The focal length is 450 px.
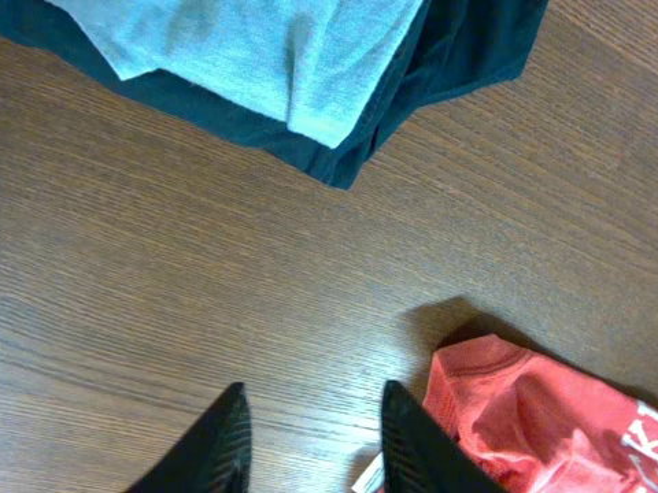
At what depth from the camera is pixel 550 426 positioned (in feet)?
0.863

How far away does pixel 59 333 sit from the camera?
217mm

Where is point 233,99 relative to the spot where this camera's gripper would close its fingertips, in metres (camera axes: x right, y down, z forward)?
(-0.029, -0.083, 0.051)

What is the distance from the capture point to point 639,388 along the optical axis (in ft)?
1.023

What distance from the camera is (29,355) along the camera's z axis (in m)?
0.218

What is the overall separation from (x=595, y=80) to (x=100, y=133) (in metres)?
0.248

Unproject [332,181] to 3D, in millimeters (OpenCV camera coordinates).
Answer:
(1, -29, 202)

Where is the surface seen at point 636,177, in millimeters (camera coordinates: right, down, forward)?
(178, -40, 259)

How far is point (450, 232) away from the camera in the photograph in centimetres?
24.5

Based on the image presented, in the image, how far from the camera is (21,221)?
19.8cm

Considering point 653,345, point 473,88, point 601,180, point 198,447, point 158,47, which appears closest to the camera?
point 198,447

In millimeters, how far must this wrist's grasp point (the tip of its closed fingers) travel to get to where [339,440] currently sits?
196

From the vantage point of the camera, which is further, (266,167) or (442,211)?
(442,211)

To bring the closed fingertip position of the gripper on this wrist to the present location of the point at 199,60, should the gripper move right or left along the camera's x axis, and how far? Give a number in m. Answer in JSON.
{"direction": "left", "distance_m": 0.037}

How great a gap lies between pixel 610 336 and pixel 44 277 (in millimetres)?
333

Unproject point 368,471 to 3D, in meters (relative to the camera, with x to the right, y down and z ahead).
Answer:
(0.025, 0.144, 0.283)

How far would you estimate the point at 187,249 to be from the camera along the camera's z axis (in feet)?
0.715

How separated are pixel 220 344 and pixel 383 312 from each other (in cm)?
9.1

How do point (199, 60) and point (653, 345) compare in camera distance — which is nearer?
point (199, 60)

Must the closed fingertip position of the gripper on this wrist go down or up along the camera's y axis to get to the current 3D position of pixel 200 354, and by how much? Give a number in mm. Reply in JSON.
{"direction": "down", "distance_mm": 24}

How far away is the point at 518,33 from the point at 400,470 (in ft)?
0.642

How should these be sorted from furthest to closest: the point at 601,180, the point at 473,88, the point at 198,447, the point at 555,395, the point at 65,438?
the point at 555,395, the point at 601,180, the point at 65,438, the point at 473,88, the point at 198,447

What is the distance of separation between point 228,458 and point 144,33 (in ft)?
0.410

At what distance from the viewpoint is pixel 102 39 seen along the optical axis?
13.9 centimetres

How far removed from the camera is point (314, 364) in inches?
9.94

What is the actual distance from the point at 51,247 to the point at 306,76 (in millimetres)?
149
